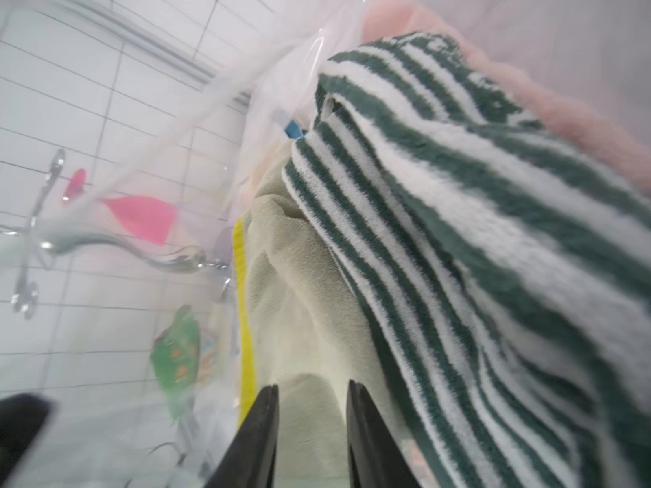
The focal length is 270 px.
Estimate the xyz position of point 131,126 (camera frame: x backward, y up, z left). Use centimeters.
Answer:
(-57.1, 23.7, 42.0)

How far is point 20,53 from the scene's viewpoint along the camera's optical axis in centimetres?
46.9

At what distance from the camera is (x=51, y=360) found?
48.5cm

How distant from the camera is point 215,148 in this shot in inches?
26.72

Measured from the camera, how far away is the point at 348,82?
121 millimetres

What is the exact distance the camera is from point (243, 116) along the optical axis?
726 mm

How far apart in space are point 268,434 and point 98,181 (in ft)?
2.168

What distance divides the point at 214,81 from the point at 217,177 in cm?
22.1

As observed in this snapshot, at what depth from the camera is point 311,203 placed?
12.3 cm

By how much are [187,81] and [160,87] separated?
0.066m

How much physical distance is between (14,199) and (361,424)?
2.270 feet

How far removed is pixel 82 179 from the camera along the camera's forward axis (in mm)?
518

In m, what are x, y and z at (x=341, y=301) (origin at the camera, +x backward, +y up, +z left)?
(-0.137, -0.026, -0.007)

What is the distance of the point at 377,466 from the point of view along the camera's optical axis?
6.1 centimetres

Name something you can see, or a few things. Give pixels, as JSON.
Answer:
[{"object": "cream towel", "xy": [303, 305]}, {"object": "striped towel", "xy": [482, 220]}]

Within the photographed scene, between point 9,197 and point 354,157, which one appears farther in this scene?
point 9,197

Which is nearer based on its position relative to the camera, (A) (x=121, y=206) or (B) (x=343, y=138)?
(B) (x=343, y=138)

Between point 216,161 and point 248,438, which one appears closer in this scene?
point 248,438
